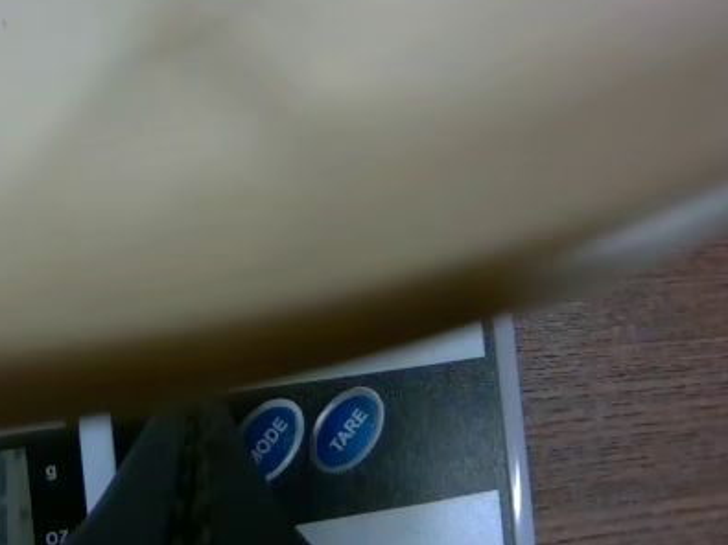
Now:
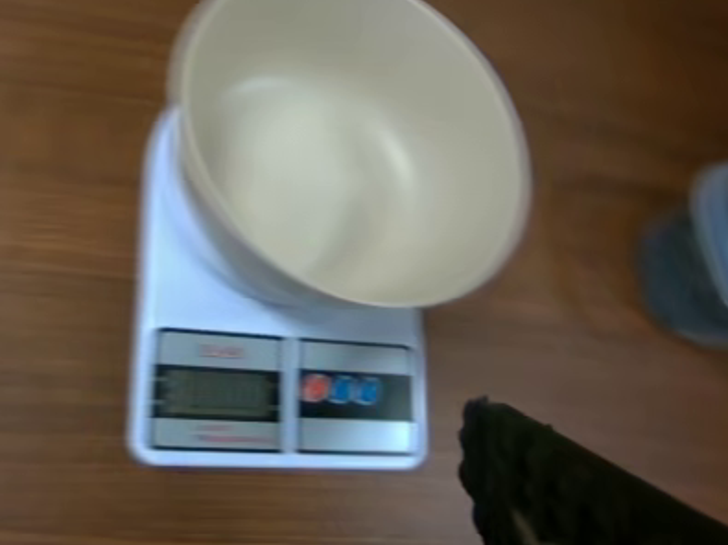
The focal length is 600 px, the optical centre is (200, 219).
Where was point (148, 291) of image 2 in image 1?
out of view
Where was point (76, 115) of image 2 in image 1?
out of view
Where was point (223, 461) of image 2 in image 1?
out of view
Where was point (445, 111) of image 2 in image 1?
out of view
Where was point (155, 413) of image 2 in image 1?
out of view
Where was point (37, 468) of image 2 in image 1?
out of view
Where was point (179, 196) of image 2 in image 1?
out of view
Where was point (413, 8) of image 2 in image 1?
out of view
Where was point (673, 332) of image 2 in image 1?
out of view
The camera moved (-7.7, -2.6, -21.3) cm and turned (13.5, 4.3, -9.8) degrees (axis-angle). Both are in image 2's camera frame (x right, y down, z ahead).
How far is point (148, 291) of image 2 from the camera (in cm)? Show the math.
Same point in image 1: out of view, so can't triangulate
Depth by eye ≈ 29.2 cm
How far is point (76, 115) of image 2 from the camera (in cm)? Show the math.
Same point in image 1: out of view, so can't triangulate
Depth by eye ≈ 34.0 cm
